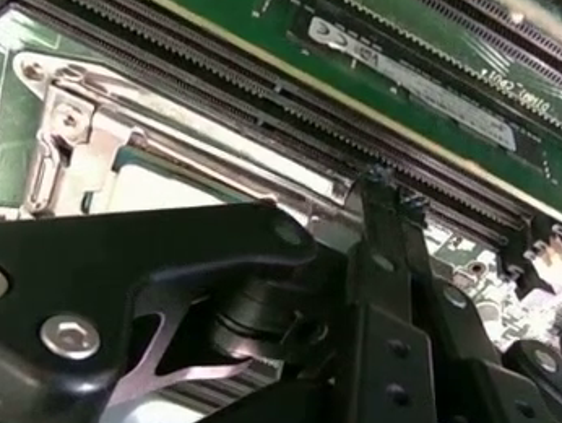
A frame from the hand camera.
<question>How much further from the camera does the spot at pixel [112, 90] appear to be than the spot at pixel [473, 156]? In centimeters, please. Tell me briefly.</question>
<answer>The gap is 3.9 cm.</answer>
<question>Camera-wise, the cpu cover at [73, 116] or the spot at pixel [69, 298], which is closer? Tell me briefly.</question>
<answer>The spot at pixel [69, 298].</answer>
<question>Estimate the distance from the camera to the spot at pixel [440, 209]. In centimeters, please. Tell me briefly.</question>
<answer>It's about 16.0 cm away.</answer>
